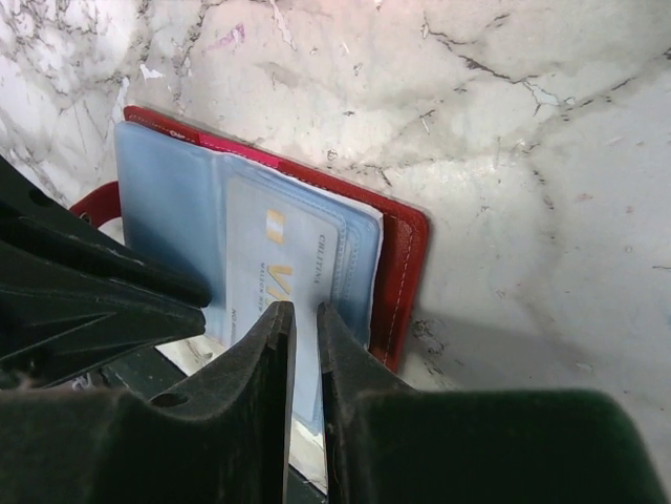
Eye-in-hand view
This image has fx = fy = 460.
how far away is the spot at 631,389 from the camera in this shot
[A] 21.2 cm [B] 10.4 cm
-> B
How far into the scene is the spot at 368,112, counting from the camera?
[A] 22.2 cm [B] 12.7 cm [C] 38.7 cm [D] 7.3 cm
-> B
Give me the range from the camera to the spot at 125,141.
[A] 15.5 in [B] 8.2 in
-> B
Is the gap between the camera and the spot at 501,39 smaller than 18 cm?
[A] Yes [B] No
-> A
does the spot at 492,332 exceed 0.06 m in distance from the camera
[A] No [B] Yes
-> B
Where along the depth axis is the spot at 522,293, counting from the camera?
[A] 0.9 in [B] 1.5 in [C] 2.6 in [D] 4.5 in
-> D
